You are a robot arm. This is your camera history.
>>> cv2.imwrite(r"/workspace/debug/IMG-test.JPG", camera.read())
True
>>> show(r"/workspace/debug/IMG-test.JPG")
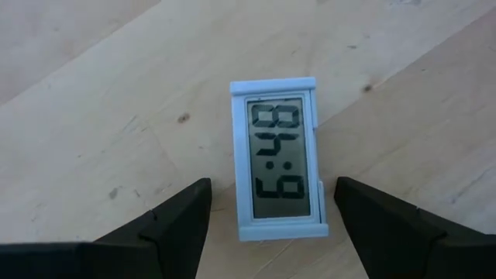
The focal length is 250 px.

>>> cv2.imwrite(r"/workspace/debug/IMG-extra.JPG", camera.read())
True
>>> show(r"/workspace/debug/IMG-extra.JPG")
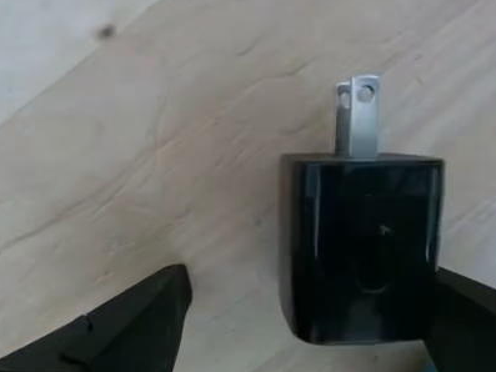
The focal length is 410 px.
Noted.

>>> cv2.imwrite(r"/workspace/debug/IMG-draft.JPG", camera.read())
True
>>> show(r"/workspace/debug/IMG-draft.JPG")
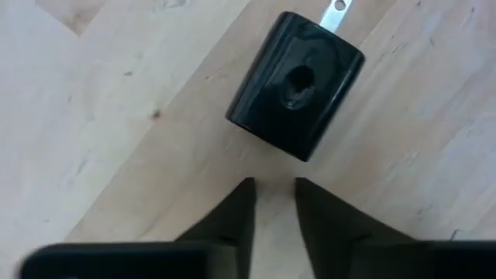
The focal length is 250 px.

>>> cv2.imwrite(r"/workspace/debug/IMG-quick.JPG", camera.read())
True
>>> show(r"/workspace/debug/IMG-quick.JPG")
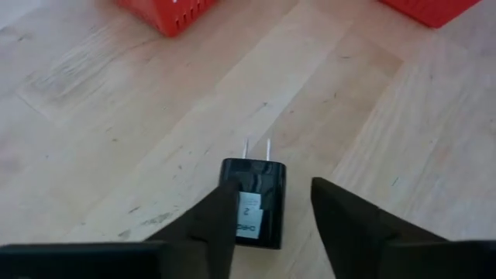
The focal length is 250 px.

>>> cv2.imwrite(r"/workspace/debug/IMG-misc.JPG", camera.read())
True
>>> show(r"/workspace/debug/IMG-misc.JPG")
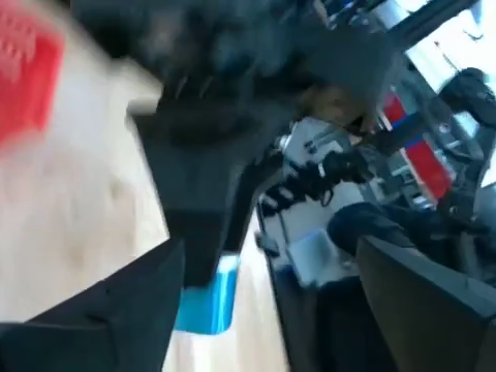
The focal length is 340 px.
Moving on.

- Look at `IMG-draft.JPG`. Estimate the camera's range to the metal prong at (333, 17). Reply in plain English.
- The camera is 0.105 meters from the metal prong at (333, 17).
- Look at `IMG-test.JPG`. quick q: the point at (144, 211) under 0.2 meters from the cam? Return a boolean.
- True
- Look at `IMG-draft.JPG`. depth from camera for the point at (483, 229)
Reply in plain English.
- I'd say 0.115 meters.
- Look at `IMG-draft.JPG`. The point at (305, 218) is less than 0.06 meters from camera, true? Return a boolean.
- False
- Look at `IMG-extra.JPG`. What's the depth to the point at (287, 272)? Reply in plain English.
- The point at (287, 272) sits about 0.092 meters away.
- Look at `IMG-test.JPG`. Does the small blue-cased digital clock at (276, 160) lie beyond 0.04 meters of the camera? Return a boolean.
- True
